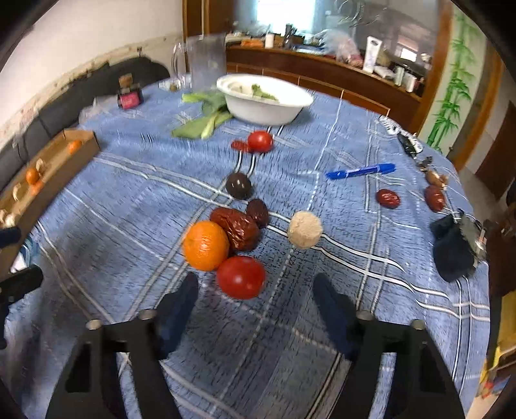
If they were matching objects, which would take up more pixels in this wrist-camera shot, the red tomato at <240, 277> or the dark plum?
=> The red tomato
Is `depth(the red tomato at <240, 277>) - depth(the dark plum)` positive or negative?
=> Negative
